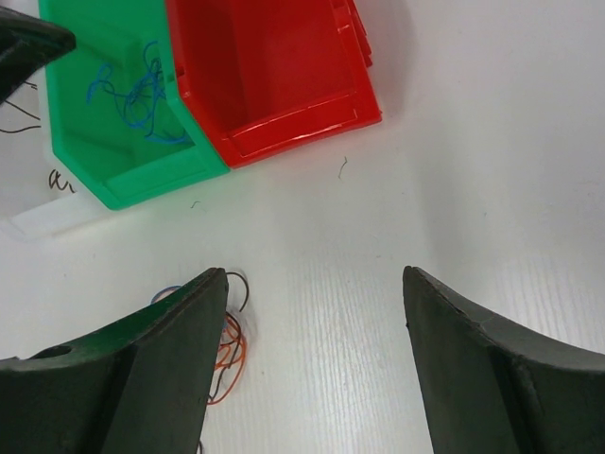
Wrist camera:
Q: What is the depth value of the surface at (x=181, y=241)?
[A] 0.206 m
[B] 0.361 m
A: B
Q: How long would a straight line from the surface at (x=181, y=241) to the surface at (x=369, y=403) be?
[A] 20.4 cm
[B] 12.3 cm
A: A
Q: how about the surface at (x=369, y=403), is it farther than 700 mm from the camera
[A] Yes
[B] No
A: B
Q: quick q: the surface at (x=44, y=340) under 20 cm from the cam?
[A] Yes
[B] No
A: B
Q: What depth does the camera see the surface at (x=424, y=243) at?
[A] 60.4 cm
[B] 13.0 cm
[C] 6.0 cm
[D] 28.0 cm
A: D
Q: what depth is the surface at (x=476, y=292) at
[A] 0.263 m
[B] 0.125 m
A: A
